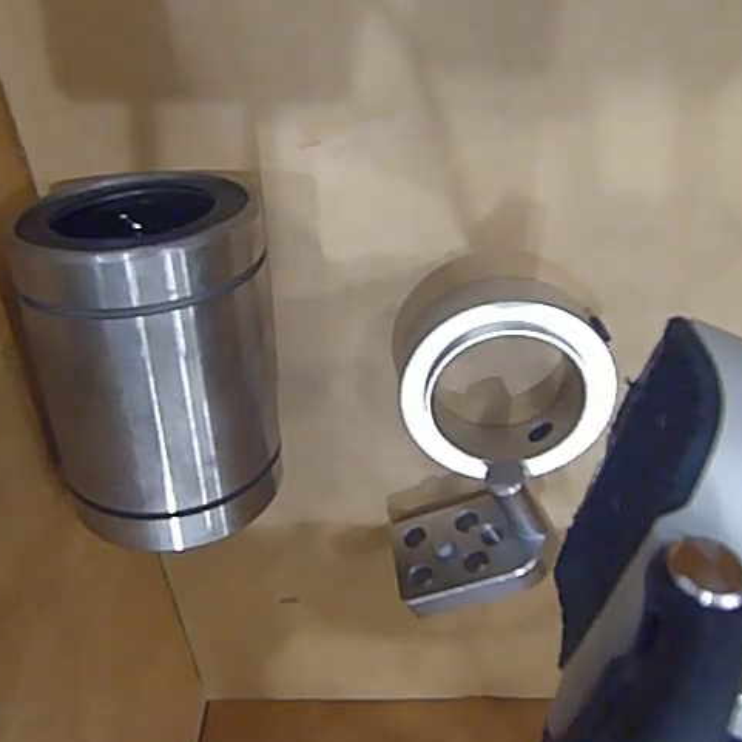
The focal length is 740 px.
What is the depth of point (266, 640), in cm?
24.2
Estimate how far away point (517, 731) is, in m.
0.233
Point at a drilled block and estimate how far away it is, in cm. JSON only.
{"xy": [452, 557], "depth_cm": 19.2}
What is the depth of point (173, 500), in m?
0.150
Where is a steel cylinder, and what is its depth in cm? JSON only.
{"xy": [144, 358], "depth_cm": 13.4}
